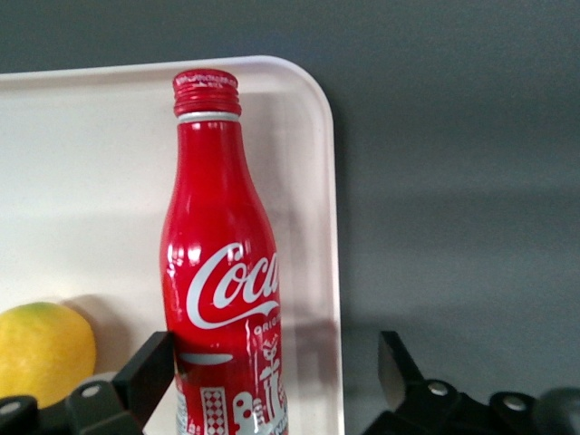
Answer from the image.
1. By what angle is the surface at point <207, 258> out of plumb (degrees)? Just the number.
82
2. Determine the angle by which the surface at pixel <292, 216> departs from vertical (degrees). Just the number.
89
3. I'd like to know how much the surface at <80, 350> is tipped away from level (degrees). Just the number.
88
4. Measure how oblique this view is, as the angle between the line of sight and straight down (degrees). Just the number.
6
